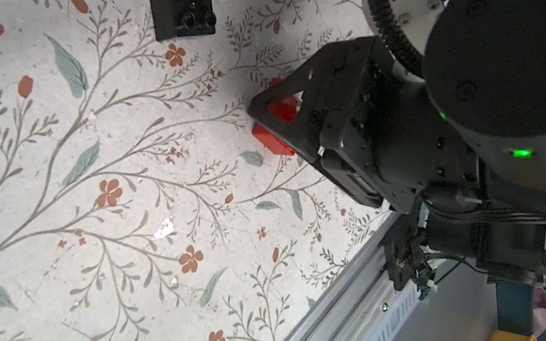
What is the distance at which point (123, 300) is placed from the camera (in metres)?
0.230

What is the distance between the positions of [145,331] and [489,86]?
0.701 feet

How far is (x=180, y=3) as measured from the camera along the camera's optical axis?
0.224 m

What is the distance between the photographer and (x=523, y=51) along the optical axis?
0.462 ft

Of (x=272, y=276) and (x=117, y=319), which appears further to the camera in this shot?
(x=272, y=276)

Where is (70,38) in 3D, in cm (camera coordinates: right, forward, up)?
(-10.3, 19.5, 6.3)

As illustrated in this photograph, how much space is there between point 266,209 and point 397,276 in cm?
24.3

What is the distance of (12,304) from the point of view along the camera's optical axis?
184 mm

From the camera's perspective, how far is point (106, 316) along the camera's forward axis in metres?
0.222

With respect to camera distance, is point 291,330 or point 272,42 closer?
point 272,42

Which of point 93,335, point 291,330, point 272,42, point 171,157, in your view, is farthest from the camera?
point 291,330

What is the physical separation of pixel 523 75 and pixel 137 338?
224 mm

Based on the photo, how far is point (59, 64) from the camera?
0.630 feet

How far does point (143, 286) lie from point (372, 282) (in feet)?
0.973

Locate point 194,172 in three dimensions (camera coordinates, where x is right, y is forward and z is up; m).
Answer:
(-0.053, 0.264, -0.001)

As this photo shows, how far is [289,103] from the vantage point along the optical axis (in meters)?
0.292

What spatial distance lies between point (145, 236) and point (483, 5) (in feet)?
0.643

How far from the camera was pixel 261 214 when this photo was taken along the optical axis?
0.317m

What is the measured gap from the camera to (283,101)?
290 mm

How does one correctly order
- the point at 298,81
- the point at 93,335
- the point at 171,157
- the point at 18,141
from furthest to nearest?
the point at 298,81, the point at 171,157, the point at 93,335, the point at 18,141

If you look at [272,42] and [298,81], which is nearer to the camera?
[298,81]

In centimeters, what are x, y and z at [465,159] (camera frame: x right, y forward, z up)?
(9.1, 21.0, 0.5)

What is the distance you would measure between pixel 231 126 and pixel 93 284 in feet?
0.428
